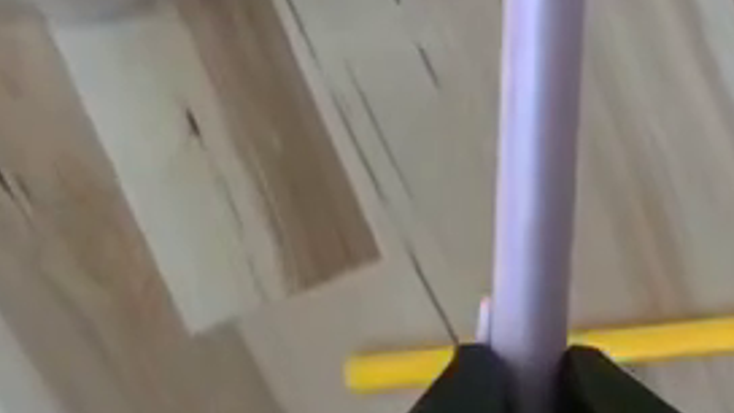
### What's the distance between the pale pink stick at (538, 68) and point (667, 368) in cm? Roughly is fine. Tell me briefly.
I get 11 centimetres.

### Let me know the depth of the pale pink stick at (538, 68). Answer in cm. Roughly is fine. Tell me briefly.
Roughly 9 centimetres from the viewpoint.

### is the camera less than 6 centimetres away from point (546, 47)
No.

### Range to point (241, 1) in cm? Roughly is fine. Tell me briefly.
Depth: 18 centimetres.

### Need depth of point (470, 14) from the camera. Answer in cm. Roughly is fine. Tell me briefly.
It's 18 centimetres away.

### What distance separates point (667, 368) from the camera in cm? Roughly is fine. Tell me briefly.
Maybe 18 centimetres.

